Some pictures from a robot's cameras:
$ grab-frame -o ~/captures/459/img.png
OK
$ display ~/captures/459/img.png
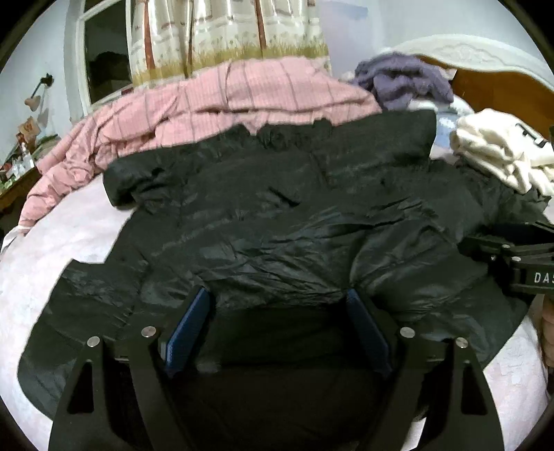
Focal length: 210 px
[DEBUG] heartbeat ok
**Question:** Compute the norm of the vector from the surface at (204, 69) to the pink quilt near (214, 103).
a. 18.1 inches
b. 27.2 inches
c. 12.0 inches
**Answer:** b. 27.2 inches

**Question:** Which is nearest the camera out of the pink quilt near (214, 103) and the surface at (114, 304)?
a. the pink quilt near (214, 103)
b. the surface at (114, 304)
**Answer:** b. the surface at (114, 304)

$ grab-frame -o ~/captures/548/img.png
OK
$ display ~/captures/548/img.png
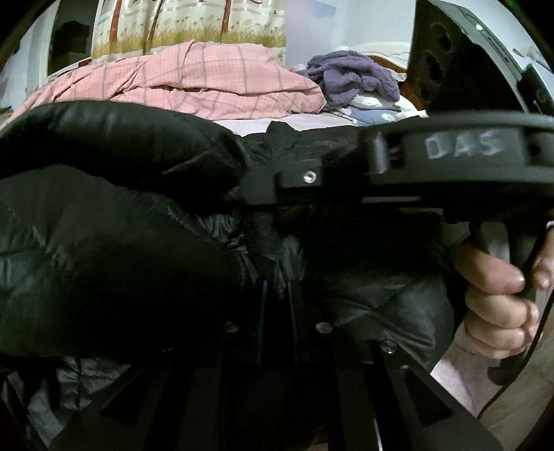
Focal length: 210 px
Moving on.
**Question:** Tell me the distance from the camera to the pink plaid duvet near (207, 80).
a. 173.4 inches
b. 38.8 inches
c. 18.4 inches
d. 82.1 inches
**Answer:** c. 18.4 inches

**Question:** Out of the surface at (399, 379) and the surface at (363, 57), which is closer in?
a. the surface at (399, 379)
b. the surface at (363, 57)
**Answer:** a. the surface at (399, 379)

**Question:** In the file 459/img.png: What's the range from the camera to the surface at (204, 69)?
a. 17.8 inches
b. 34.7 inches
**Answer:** b. 34.7 inches

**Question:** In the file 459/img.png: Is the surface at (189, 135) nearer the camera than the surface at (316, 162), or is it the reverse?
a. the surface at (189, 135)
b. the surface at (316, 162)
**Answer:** b. the surface at (316, 162)

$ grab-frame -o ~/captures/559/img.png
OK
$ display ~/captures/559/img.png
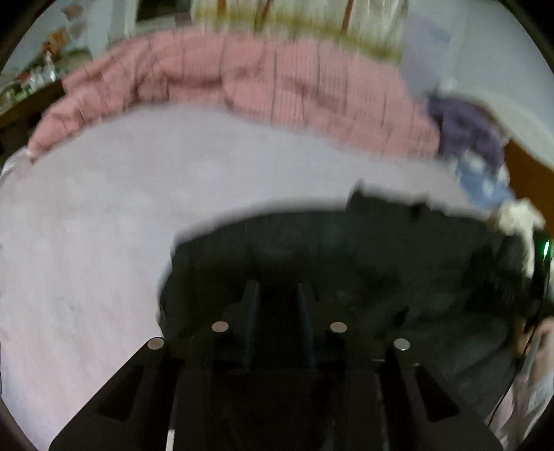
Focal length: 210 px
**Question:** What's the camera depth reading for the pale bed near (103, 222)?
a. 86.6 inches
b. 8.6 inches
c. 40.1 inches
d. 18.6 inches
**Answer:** b. 8.6 inches

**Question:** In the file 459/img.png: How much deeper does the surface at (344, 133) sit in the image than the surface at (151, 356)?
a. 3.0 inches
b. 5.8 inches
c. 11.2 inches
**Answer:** c. 11.2 inches

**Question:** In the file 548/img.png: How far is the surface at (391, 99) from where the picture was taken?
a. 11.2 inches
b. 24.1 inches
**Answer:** b. 24.1 inches

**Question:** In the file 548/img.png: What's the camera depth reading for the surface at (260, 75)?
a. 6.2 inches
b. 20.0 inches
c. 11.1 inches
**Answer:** b. 20.0 inches

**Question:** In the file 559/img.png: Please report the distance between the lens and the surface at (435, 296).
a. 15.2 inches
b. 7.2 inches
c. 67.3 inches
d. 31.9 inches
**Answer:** b. 7.2 inches

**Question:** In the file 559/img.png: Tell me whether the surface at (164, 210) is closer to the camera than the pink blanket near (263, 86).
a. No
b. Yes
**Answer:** b. Yes

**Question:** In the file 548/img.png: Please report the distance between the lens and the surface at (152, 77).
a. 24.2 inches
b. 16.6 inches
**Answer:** b. 16.6 inches

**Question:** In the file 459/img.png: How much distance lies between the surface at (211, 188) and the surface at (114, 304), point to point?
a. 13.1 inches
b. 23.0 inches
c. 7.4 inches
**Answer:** c. 7.4 inches

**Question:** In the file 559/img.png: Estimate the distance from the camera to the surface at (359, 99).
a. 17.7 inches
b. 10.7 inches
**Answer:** a. 17.7 inches

